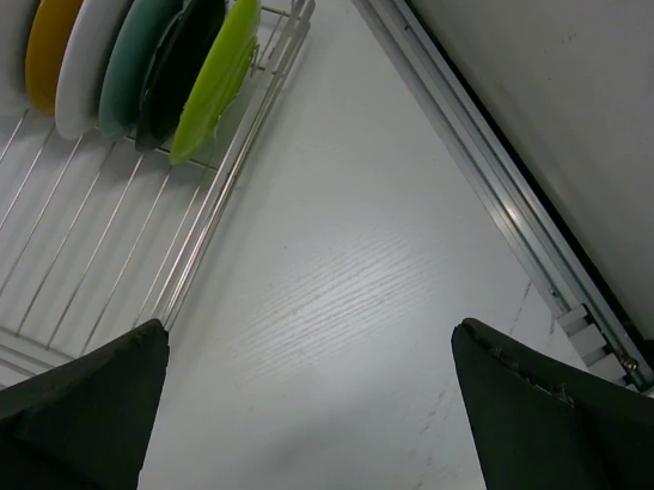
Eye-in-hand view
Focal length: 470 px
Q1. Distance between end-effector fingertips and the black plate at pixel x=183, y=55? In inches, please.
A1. approximately 9.6 in

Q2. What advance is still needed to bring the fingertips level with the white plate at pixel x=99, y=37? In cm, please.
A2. approximately 22.1 cm

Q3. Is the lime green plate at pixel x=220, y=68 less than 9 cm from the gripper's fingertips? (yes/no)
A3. no

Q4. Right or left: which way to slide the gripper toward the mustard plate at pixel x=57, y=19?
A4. left

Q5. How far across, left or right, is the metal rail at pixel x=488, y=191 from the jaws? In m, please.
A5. right by 0.169 m

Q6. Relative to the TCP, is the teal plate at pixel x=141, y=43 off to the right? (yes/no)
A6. no

